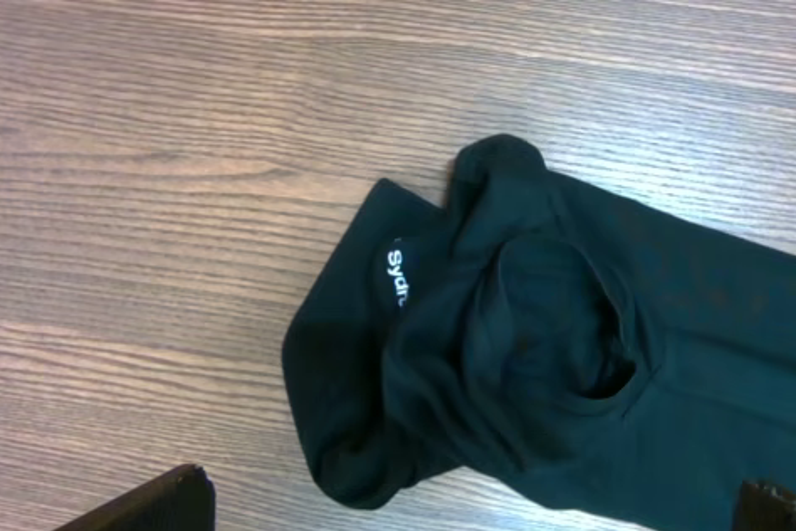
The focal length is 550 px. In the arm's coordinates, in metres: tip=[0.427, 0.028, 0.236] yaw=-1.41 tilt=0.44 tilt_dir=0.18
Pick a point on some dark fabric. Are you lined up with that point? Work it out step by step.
Dark fabric: at (549, 338)
Where the gripper would land: (476, 359)
Error right in the image ≈ 0.043 m
Error up in the image ≈ 0.010 m
Image right, in the arm's axes = (cos(yaw), sin(yaw)) = (cos(-1.41), sin(-1.41)) = (0.160, -0.987)
Image up, in the arm's axes = (-sin(yaw), cos(yaw)) = (0.987, 0.160)
Move = error right * image right + error up * image up = 0.043 * (0.160, -0.987) + 0.010 * (0.987, 0.160) = (0.017, -0.041) m
Goal = tip + move = (0.427, 0.028) + (0.017, -0.041) = (0.444, -0.013) m
Distance to move = sqrt(0.017^2 + (-0.041)^2) = 0.044 m
Lined up (within 0.02 m)? 0.044 >= 0.02, so no
